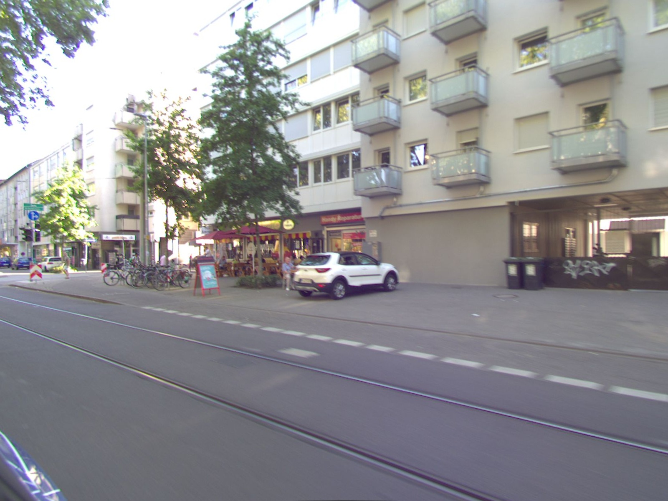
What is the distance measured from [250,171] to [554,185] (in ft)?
40.0

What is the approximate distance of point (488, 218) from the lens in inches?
600

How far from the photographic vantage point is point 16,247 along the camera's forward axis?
239 ft

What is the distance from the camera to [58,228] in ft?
126

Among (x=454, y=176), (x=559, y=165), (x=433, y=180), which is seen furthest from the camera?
(x=433, y=180)

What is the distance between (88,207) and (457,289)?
45.0 m

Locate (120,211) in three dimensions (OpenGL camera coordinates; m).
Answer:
(-22.52, 4.05, -44.87)

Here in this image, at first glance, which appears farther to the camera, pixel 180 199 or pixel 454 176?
pixel 180 199

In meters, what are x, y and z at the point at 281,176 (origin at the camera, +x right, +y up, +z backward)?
(-2.15, 2.94, -17.14)

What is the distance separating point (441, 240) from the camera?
54.5ft

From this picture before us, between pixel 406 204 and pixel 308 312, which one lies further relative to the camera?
pixel 406 204

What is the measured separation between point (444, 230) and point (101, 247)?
3927cm

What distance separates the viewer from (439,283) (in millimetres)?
16677

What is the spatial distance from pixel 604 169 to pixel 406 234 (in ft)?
25.0

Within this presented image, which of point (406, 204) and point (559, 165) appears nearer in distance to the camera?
point (559, 165)

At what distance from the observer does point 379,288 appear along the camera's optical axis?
47.5 feet

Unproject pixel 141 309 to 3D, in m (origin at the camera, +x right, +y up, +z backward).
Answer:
(-5.47, -1.65, -12.07)

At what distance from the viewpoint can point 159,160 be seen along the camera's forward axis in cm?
2557

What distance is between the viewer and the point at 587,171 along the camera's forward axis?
503 inches

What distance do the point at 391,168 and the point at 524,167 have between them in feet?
18.5

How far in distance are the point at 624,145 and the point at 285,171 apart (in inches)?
459

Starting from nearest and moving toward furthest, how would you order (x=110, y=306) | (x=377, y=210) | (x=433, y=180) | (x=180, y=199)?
(x=110, y=306) < (x=433, y=180) < (x=377, y=210) < (x=180, y=199)

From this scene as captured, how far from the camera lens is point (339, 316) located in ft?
33.3
